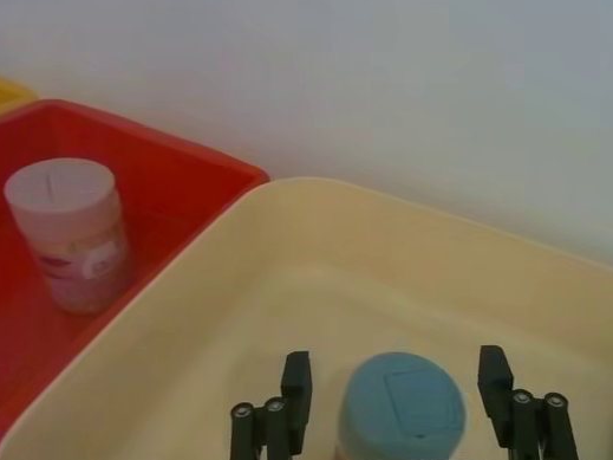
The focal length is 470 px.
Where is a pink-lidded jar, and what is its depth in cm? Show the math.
Position in the image: (64, 203)
Edges: (33, 251), (121, 215)
Span in pixels = sqrt((121 - 33)^2 + (251 - 215)^2) = 95 px
Real span ≈ 4.8 cm
Depth = focal length * real span / span in pixels = 470 * 4.8 / 95 = 23.7 cm
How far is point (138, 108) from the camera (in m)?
0.379
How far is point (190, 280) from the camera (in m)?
0.229
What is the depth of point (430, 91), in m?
0.301
